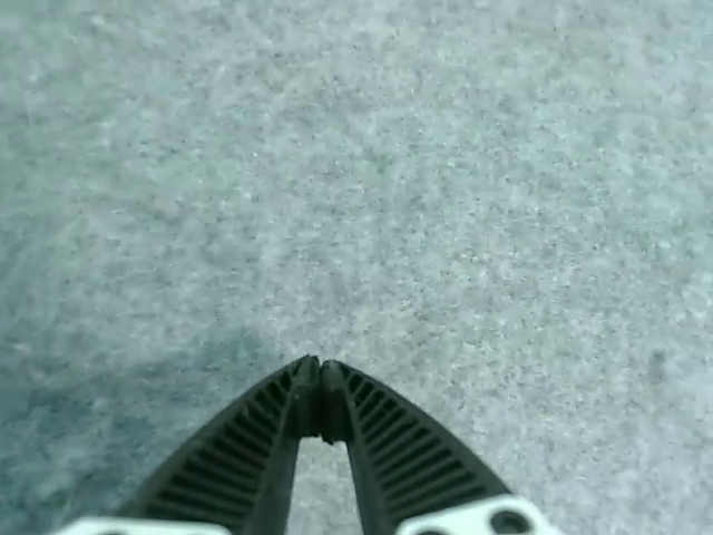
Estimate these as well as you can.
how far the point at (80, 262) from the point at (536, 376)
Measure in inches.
about 5.6 in
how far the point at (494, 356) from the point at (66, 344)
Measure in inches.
about 5.0 in
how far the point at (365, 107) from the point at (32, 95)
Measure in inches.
about 4.1 in
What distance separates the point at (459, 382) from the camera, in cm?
about 15.8 cm
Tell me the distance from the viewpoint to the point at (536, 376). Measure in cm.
about 16.4 cm
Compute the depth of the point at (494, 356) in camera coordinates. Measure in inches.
about 6.4 in
